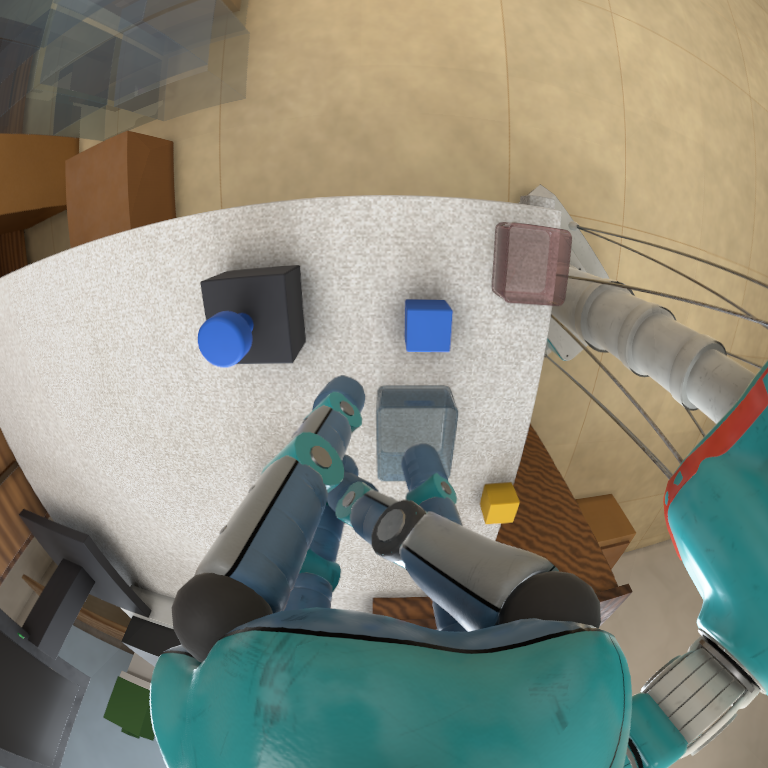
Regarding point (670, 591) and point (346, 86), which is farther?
point (670, 591)

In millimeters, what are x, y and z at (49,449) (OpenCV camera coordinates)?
(-809, 158, 547)

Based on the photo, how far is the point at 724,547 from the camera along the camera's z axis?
17.5 centimetres

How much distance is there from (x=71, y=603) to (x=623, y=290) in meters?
1.627

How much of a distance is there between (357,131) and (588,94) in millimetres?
880

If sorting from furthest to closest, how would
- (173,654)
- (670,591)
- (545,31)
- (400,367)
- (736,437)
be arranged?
(670,591), (545,31), (400,367), (736,437), (173,654)

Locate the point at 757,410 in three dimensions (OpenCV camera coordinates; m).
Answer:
(0.404, 0.029, 0.215)

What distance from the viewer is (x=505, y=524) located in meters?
0.911

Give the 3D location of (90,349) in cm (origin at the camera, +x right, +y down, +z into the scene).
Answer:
(-49.6, -5.8, 43.5)

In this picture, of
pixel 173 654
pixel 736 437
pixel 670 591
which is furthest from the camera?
pixel 670 591

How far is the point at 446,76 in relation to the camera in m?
0.817

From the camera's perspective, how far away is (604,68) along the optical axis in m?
0.723

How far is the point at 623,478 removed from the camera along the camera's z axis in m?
1.596

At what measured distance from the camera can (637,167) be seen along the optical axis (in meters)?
0.902

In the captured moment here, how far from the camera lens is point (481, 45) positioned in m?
0.746

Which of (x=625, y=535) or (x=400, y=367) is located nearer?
(x=400, y=367)

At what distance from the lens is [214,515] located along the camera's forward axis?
595mm

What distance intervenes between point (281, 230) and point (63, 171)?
1.455m

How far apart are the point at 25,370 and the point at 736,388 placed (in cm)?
125.3

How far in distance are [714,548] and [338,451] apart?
353 millimetres

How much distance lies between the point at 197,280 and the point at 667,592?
9.914 ft

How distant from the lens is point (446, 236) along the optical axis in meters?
0.374

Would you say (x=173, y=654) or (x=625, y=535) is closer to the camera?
(x=173, y=654)
